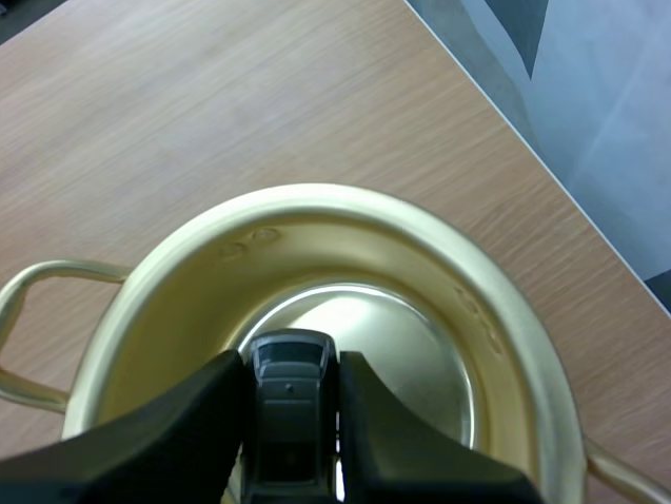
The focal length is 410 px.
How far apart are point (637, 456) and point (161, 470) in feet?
0.582

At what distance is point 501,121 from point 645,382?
13.4 centimetres

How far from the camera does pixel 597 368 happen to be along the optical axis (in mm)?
167

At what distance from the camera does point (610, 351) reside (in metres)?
0.168

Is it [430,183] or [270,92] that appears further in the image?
[270,92]

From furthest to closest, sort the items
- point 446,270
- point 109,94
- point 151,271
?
point 109,94, point 151,271, point 446,270

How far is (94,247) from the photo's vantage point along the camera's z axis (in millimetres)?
255

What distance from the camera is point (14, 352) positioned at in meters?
0.248

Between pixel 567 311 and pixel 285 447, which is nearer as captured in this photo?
pixel 285 447

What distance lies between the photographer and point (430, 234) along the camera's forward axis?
0.128 m

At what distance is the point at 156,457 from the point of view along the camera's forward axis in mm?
62

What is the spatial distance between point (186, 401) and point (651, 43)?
191 mm

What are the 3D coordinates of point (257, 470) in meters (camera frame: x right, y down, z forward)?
(-0.019, 0.053, 0.097)

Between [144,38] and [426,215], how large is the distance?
10.93 inches

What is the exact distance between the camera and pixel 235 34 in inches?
10.82

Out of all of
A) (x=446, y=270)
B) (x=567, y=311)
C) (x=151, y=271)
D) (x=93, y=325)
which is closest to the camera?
(x=446, y=270)

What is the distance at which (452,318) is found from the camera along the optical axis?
0.166 meters

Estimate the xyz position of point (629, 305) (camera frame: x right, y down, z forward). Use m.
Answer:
(0.125, 0.023, 0.171)

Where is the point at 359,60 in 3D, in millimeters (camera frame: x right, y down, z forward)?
(14, -113, 242)

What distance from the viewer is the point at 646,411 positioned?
15.9 centimetres

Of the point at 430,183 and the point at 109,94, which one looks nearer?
the point at 430,183

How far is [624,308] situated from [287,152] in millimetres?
184

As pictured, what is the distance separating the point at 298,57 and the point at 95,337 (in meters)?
0.196
